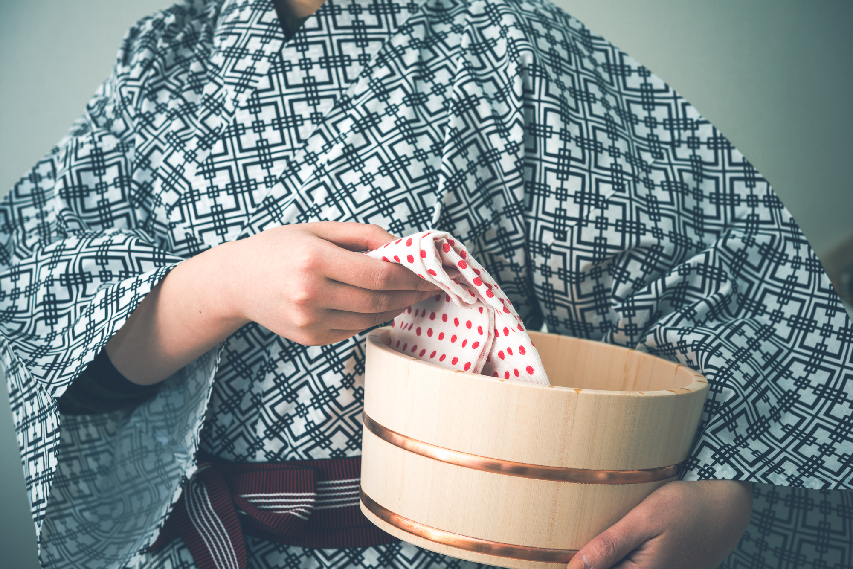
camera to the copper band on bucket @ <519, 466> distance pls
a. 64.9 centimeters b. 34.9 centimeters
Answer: b.
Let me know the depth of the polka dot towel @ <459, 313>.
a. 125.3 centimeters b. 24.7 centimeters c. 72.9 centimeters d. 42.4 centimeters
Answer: d.
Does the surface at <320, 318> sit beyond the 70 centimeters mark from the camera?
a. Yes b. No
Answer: b.
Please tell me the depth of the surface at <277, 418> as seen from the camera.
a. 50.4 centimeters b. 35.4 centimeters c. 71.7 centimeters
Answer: a.
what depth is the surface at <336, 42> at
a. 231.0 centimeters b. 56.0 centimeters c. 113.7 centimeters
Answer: b.
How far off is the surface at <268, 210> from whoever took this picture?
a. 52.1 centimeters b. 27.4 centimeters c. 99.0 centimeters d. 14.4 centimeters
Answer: a.
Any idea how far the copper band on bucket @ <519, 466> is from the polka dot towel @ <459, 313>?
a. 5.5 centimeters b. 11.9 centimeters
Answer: b.
